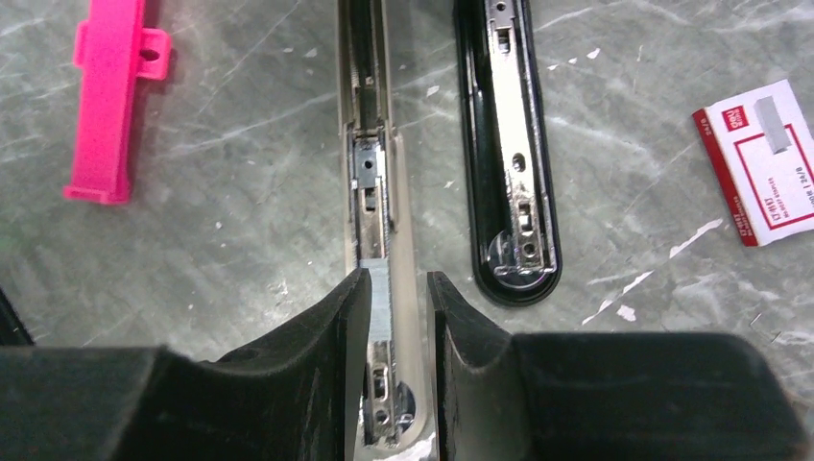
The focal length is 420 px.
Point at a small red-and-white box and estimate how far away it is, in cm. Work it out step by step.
Position in the image: (753, 129)
Opposite edges: (740, 95), (794, 233)
Apparent span = sqrt((794 - 740)**2 + (233 - 95)**2) = 148 px
Actual span ~ 6.6 cm
Distance = focal length * actual span / apparent span = 420 * 6.6 / 148 = 18.7 cm
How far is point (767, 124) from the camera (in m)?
0.188
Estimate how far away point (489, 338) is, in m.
0.083
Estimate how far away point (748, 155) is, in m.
0.188
